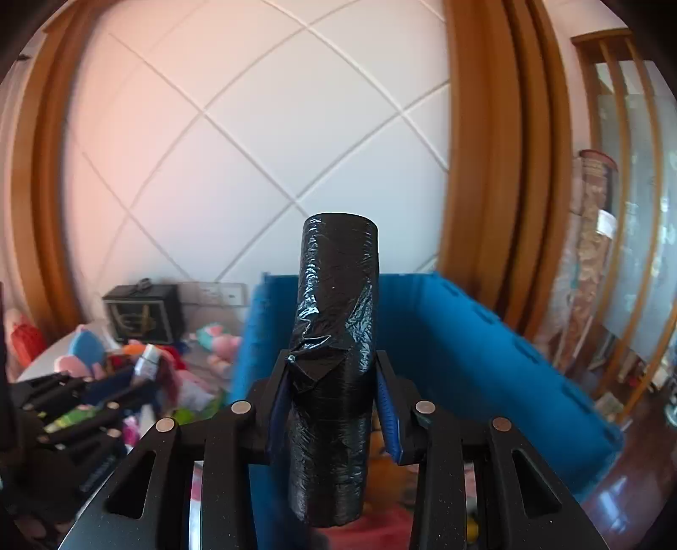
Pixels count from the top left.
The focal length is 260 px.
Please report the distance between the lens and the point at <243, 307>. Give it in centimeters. Around 79 centimeters.
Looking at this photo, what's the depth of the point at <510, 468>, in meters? Around 0.05 meters.
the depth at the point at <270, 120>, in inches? Around 23 inches.
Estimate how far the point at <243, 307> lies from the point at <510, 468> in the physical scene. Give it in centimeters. Around 82 centimeters.
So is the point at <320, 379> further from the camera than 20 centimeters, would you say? No.
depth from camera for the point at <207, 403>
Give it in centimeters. Around 44 centimeters.
